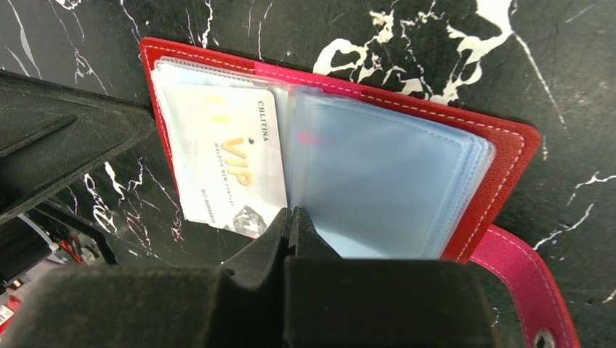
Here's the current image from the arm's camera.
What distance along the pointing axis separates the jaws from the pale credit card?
2.4 centimeters.
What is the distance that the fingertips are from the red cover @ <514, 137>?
9.4 centimeters.
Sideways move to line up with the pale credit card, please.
3.0 centimeters to the left.
